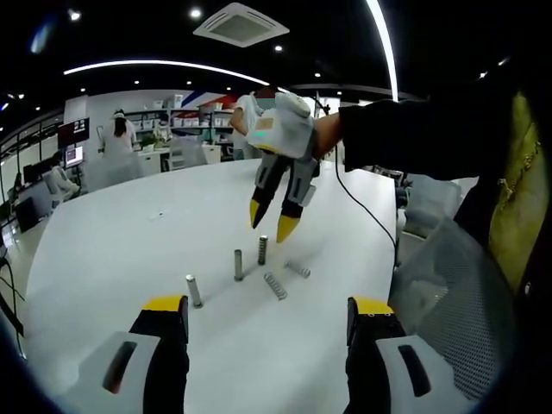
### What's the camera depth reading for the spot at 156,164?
234 centimeters

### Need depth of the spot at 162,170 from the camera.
262 centimeters

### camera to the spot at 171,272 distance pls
28 centimeters

